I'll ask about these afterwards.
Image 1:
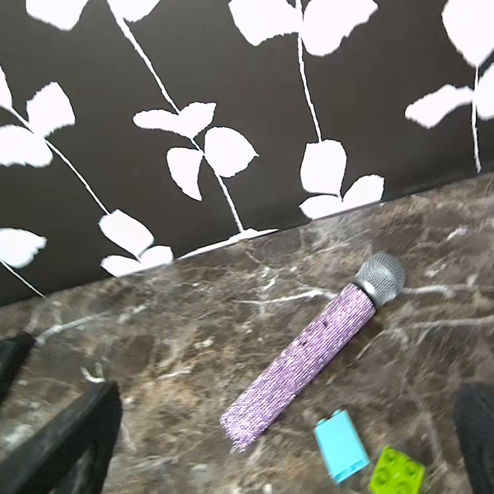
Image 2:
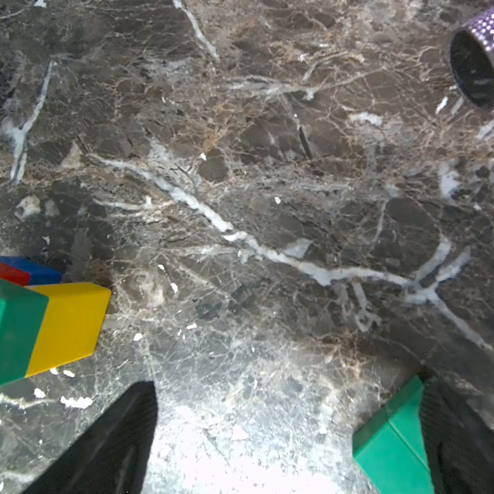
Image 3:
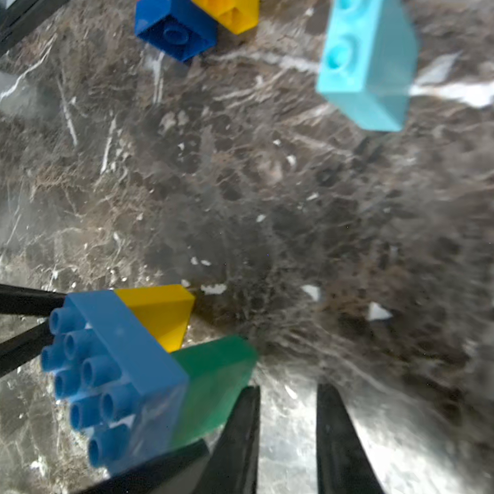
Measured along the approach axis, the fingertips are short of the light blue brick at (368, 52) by 40 mm.
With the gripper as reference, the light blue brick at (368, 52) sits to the right.
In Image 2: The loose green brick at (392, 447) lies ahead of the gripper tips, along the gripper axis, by 16 mm.
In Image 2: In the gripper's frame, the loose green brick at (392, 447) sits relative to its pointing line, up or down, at 50 mm down.
